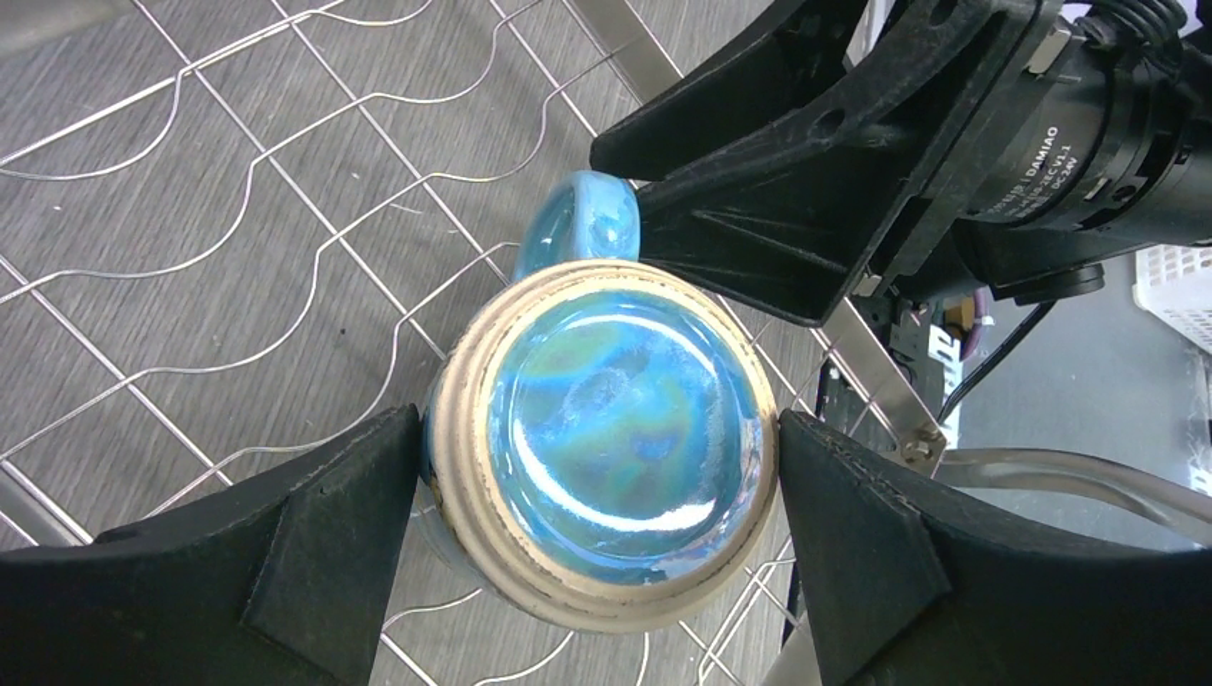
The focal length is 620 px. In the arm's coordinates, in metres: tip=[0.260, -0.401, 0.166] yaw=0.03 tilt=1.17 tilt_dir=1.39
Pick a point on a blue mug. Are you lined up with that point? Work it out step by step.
Blue mug: pixel (599, 413)
Going straight down, the gripper lands at: (595, 420)
Offset right in the picture ≈ -0.005 m
Offset up in the picture ≈ 0.000 m
Picture right, in the arm's axes = (cos(yaw), sin(yaw)) = (cos(0.03), sin(0.03)) = (1.000, 0.030)
Picture up, in the arm's axes = (-sin(yaw), cos(yaw)) = (-0.030, 1.000)
Move = offset right × picture right + offset up × picture up = -0.005 × (1.000, 0.030) + 0.000 × (-0.030, 1.000) = (-0.005, 0.000) m
New position = tip + move = (0.260, -0.401) + (-0.005, 0.000) = (0.255, -0.401) m
Length of the move = √((-0.005)² + 0.000²) = 0.005 m
Lined up (within 0.02 m)? 0.005 < 0.02, so yes
